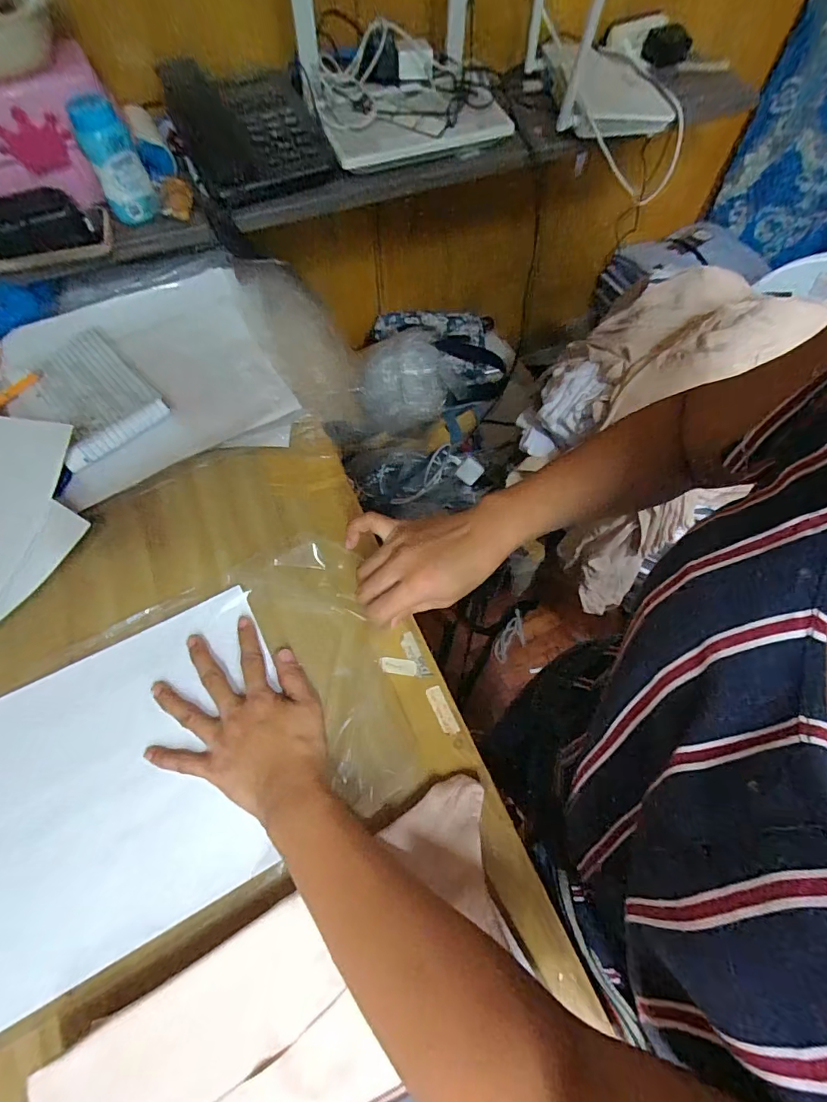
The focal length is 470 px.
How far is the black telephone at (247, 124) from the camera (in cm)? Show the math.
Edges: (176, 58), (250, 205)
Physical span across the line of sight ~ 19.0 cm
Span in the image = sqrt((250 - 176)**2 + (205 - 58)**2) = 165 px
Distance = focal length * physical span / span in the image = 470 * 19.0 / 165 = 54.1 cm
